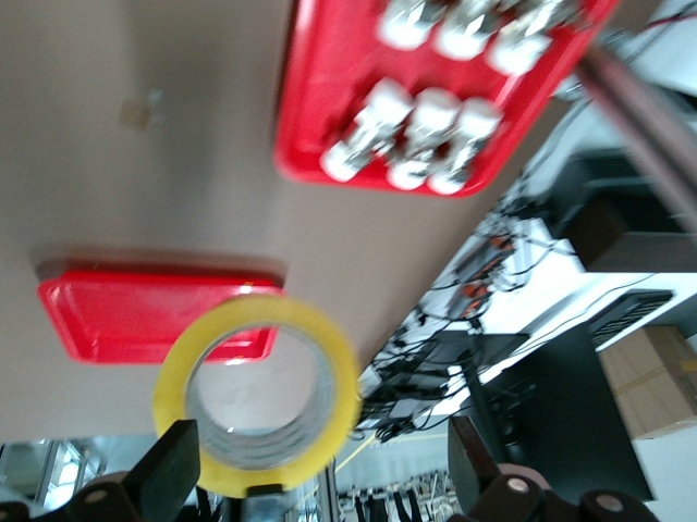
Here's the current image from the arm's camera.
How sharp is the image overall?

Somewhat blurry and soft.

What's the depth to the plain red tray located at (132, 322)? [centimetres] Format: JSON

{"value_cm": 68.6}

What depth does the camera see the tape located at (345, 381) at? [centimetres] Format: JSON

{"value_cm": 31.4}

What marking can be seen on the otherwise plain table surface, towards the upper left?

There is a small brownish patch on it.

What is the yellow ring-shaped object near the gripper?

It is a roll of tape.

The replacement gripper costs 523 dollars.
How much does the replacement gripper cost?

The replacement gripper costs 523 dollars.

